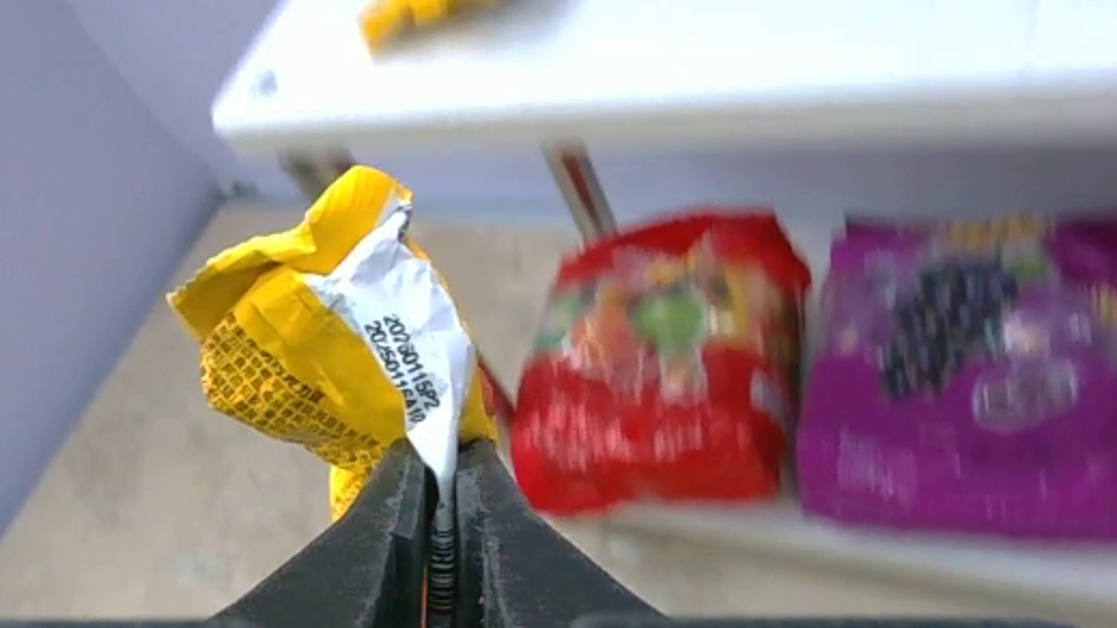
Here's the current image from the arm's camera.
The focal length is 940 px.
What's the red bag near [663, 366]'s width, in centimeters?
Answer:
Approx. 13.3 cm.
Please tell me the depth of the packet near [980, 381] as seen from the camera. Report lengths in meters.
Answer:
Approx. 0.407 m.
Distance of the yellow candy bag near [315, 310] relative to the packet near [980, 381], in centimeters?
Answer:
Approx. 37.2 cm.
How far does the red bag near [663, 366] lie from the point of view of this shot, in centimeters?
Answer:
Approx. 45.8 cm.
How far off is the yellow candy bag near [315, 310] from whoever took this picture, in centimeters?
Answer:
Approx. 13.3 cm.
